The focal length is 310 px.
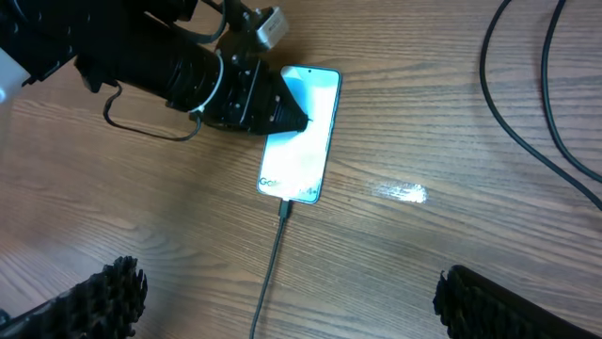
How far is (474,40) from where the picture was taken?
12.14 inches

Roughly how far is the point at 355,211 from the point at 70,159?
544 millimetres

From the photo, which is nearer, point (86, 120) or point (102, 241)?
point (102, 241)

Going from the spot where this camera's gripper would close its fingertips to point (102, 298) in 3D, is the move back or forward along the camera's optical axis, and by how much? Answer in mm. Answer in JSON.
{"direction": "back", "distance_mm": 20}

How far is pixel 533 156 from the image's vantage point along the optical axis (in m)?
0.280

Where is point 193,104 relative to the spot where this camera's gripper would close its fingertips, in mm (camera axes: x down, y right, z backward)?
(-90, -92, -173)

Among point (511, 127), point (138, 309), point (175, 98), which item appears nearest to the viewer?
point (138, 309)

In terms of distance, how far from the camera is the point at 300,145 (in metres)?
0.367

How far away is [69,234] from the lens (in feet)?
1.799

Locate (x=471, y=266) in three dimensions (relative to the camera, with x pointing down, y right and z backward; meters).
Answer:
(0.095, 0.167, -0.292)

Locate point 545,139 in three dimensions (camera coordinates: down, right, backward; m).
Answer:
(-0.026, 0.227, -0.277)

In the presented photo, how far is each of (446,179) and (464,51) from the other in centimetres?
13.3

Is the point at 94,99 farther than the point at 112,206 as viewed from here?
Yes

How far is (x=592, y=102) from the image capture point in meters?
0.266

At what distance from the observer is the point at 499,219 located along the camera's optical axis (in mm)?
286

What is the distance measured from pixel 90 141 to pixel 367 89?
49.6 cm

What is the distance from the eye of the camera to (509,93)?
29.2 cm

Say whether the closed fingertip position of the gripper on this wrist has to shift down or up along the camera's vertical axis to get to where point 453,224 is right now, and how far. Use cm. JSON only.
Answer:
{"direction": "down", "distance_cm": 2.1}

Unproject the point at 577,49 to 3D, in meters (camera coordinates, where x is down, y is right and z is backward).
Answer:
(-0.107, 0.252, -0.274)

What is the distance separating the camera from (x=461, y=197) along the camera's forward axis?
301 millimetres

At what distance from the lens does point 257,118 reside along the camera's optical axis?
11.14 inches

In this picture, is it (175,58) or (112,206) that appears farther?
(112,206)

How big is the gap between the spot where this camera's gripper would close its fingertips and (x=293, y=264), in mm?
283

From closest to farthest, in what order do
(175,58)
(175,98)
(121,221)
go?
(175,58) → (175,98) → (121,221)

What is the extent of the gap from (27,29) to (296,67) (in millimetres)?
267

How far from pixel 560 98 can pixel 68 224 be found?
734 millimetres

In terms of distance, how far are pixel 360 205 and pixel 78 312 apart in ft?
0.979
